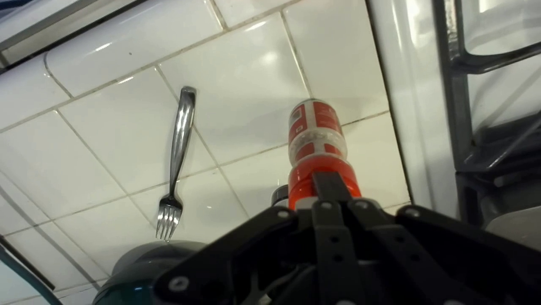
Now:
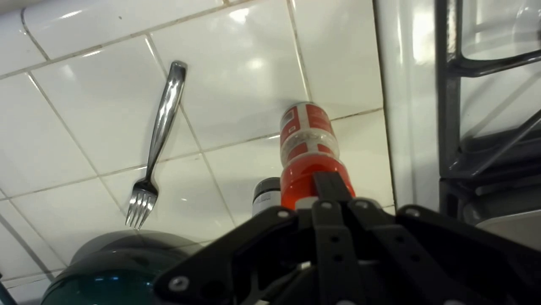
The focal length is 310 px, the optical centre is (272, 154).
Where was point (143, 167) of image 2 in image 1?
[166, 185]
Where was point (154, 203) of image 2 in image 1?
[179, 216]
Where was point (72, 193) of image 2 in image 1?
[106, 212]
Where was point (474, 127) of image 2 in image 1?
[489, 117]
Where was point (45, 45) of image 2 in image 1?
[67, 84]
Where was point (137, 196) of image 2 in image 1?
[164, 211]
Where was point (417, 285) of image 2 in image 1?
on the gripper
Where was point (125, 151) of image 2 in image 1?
[149, 171]
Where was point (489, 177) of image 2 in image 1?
[507, 167]
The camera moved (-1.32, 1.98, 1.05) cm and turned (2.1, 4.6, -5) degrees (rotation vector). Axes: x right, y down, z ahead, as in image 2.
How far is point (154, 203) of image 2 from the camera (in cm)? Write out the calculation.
Match in image 1: (179, 216)
Lens distortion: small
With the camera's turn undone = (179, 216) rotated by (-2.1, -4.6, 5) degrees = (145, 220)
Shift in y = 220 - 203 = 17 px
Pixels from centre = 220 - 154 = 66 px
Depth = (focal length * move down - pixels from centre * move ahead) / shift = (310 * 1.98 - 66 * 1.05) / 17 = (613.8 - 69.3) / 17 = 544.5 / 17 = 32.0 cm
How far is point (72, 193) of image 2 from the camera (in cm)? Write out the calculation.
Match in image 1: (106, 212)
Lens distortion: small
With the camera's turn undone = (106, 212) rotated by (-2.1, -4.6, 5) degrees = (66, 210)
Shift in y = 210 - 193 = 17 px
Pixels from centre = 210 - 154 = 56 px
Depth = (focal length * move down - pixels from centre * move ahead) / shift = (310 * 1.98 - 56 * 1.05) / 17 = (613.8 - 58.8) / 17 = 555 / 17 = 32.6 cm
